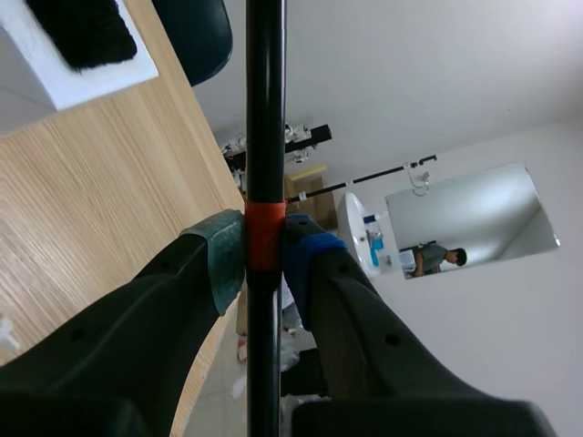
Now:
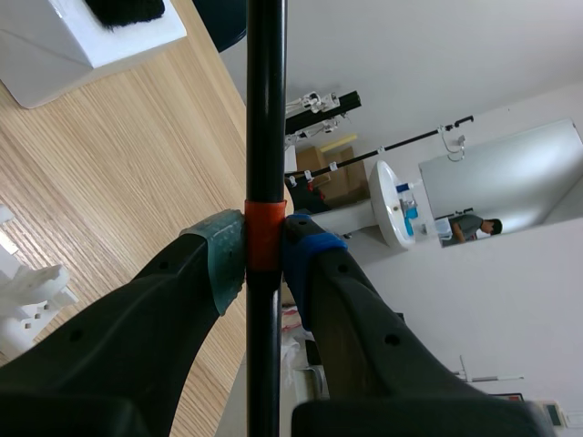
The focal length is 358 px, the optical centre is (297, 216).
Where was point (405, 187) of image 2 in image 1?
[372, 218]
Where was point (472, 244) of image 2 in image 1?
[435, 276]
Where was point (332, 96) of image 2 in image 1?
[303, 127]
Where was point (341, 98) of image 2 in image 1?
[312, 130]
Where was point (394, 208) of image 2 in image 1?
[361, 239]
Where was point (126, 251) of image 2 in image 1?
[77, 289]
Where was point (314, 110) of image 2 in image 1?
[286, 140]
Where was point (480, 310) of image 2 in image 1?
[441, 343]
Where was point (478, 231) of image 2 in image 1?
[443, 262]
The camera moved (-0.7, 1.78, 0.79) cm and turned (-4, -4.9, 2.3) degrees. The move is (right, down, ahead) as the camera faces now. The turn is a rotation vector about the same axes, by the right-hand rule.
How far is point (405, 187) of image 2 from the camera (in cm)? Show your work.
Match in image 1: (372, 218)
Lens distortion: small
Without the rotation = (372, 218) rotated by (4, 4.9, -2.3) degrees = (404, 189)
Parallax in y = 189 - 187 = 2 px, too small to triangulate
Depth ~ 235.6 cm
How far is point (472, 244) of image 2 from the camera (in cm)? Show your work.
Match in image 1: (435, 276)
Lens distortion: small
Without the rotation = (435, 276) rotated by (4, 4.9, -2.3) degrees = (472, 246)
Parallax in y = 246 - 244 = 2 px, too small to triangulate
Depth ~ 224.4 cm
